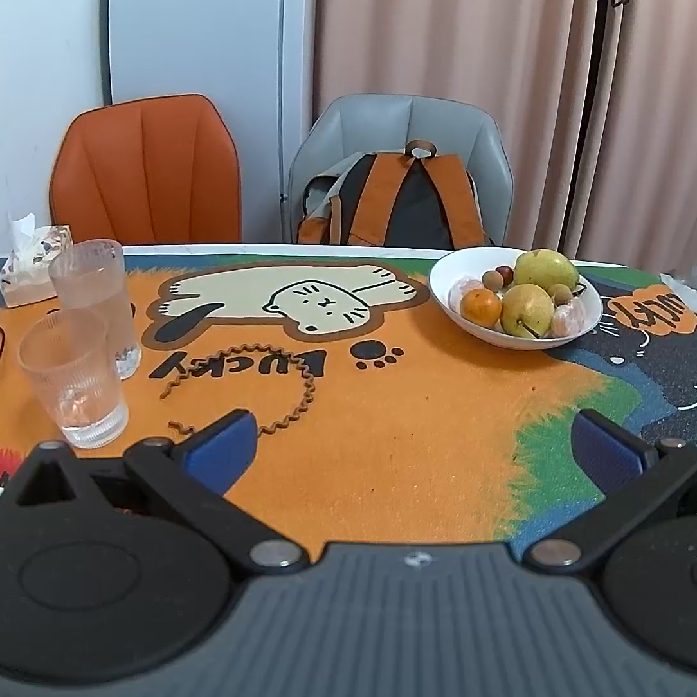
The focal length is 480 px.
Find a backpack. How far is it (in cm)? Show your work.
Pixel: (397, 200)
Opposite edges: (304, 189), (475, 196)
Size in the image = √((475 - 304)² + (196 - 189)²) = 171 px
Physical size ≈ 34.0 cm
Depth = focal length × physical size / size in the image = 480 × 34.0 / 171 = 95.4 cm
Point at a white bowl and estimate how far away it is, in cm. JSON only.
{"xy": [469, 261], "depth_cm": 59.8}
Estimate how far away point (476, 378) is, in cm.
46.0
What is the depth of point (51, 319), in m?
0.321
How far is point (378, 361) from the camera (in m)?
0.471
